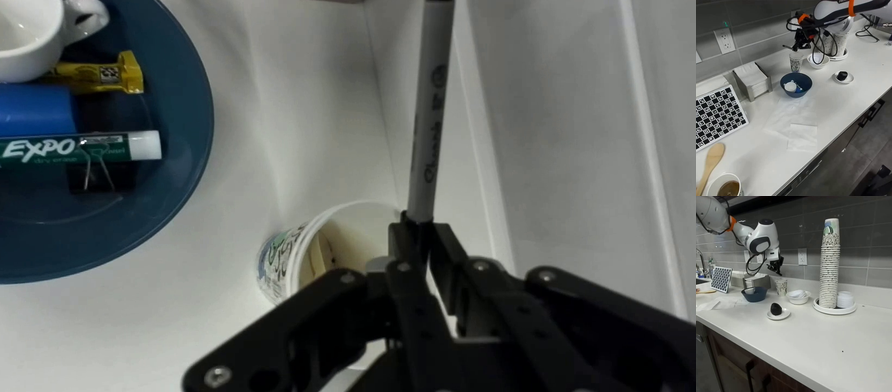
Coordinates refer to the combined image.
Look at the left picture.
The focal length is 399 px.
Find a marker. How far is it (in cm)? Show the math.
Pixel: (429, 120)
Endpoints: (415, 109), (444, 112)
Apparent size = sqrt((444 - 415)^2 + (112 - 109)^2) = 29 px
True size ≈ 1.1 cm
Depth = focal length * true size / apparent size = 399 * 1.1 / 29 = 15.1 cm
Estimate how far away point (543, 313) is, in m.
0.096
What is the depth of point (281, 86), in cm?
32.3
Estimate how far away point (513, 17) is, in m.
0.265
